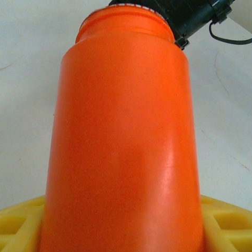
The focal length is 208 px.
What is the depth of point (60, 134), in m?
0.066
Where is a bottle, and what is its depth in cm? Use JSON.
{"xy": [121, 148], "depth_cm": 5.7}
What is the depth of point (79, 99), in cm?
6.5
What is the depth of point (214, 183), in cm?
26.2
